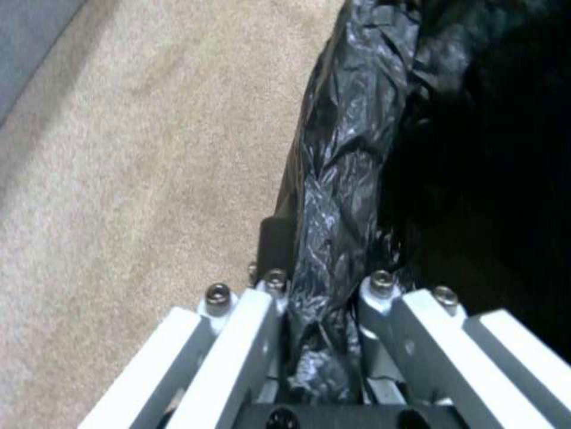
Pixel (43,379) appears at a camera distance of 29.9 cm.
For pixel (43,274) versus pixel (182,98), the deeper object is pixel (182,98).
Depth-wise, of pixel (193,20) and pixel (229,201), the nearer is pixel (229,201).
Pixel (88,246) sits 33.4 cm from the camera.
